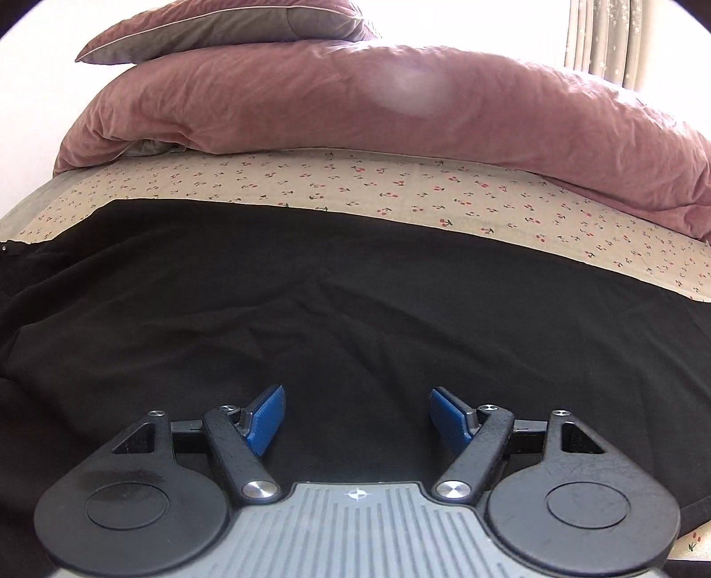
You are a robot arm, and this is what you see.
The camera is separated from the point at (454, 100) by 34 centimetres.
Relative to the camera, the point at (131, 194) sits at a depth of 35 centimetres.
For the point at (152, 373) versus the point at (427, 150), closer to the camera is the point at (152, 373).
The distance from the camera to the point at (371, 116) comes out to 36 centimetres.
